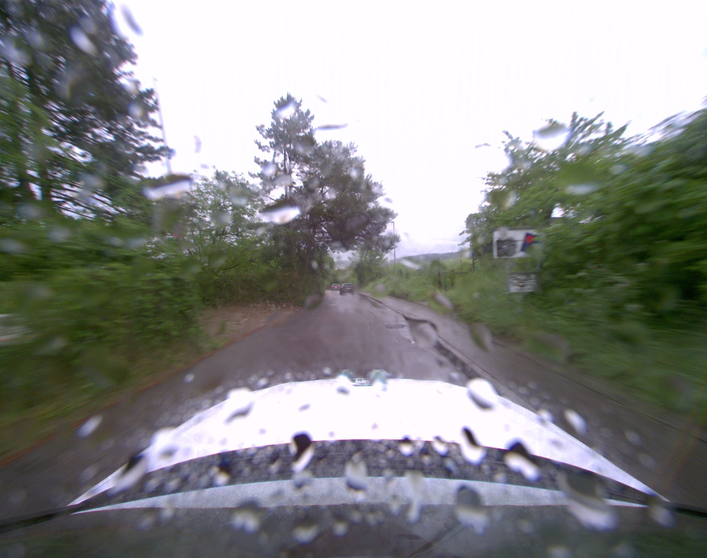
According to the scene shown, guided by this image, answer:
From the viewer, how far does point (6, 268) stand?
4.99m

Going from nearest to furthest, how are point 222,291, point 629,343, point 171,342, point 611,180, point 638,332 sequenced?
point 629,343, point 638,332, point 611,180, point 171,342, point 222,291

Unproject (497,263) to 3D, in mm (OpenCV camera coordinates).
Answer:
(6178, -653, 11257)

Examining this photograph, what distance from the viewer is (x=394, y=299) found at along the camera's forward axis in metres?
19.6

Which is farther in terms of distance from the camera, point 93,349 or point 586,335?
point 586,335

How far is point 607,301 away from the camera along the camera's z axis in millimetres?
4160

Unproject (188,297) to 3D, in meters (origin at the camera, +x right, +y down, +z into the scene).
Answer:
(-3.46, 0.38, 5.67)

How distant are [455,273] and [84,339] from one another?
18416 mm

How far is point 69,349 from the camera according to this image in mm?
3603

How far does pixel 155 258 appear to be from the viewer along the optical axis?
577 cm

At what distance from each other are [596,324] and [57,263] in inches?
350

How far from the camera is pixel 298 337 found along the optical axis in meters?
7.11

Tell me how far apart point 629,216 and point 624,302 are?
136 cm

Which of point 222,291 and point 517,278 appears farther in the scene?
point 222,291

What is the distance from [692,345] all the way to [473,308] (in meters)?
4.56

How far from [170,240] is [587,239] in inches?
340

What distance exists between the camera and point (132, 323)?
13.8 feet

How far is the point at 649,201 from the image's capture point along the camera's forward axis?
3827mm

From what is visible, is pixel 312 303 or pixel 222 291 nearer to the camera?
pixel 222 291

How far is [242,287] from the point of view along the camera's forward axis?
15.2m

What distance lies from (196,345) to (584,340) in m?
6.74

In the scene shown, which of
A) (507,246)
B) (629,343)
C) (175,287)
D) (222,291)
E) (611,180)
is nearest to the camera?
(629,343)

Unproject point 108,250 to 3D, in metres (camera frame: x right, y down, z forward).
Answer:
(-4.56, -0.53, 5.06)
